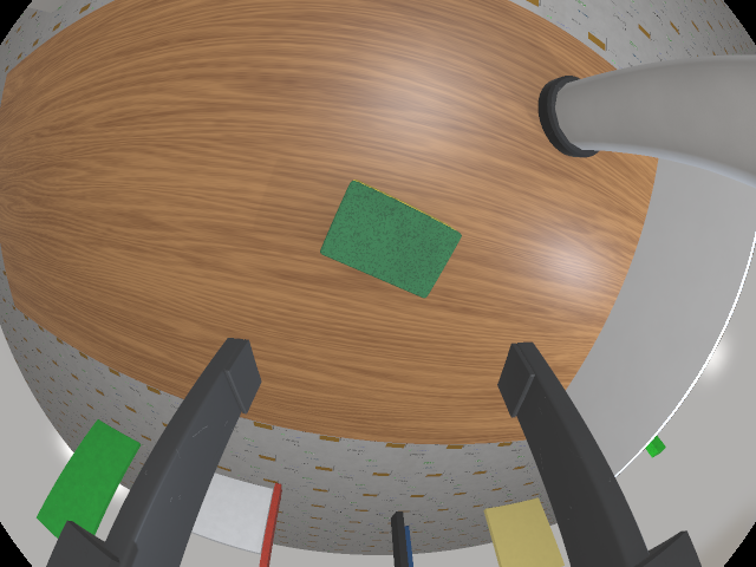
Pointing the TCP at pixel (194,183) means moving it in the image up.
To line up with pixel (203,167), the gripper must shift left.
Looking down the gripper's axis, the fingertips are behind the sponge near (389,239) by 0.141 metres.
